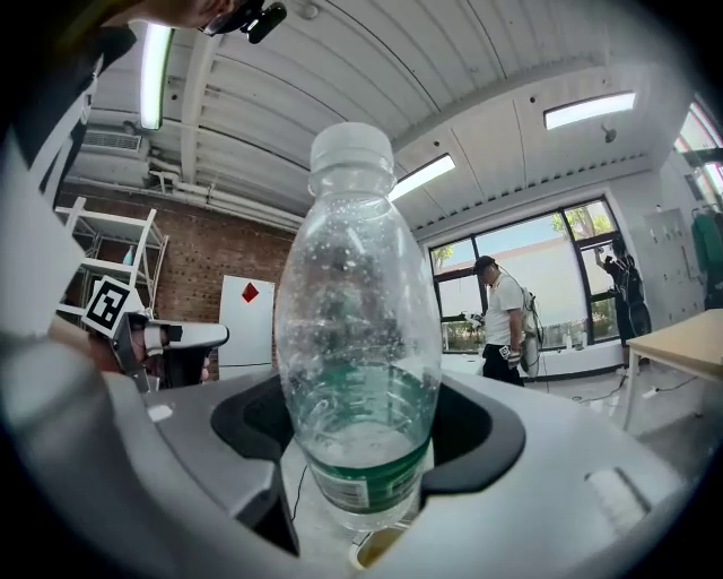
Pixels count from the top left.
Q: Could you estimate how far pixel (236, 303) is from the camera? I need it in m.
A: 1.37
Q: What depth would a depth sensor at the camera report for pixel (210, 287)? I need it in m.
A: 1.64
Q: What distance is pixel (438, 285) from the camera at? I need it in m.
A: 3.20
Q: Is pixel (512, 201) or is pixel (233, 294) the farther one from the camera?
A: pixel (512, 201)
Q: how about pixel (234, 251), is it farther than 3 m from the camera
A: No.
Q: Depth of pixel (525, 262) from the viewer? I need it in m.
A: 2.14
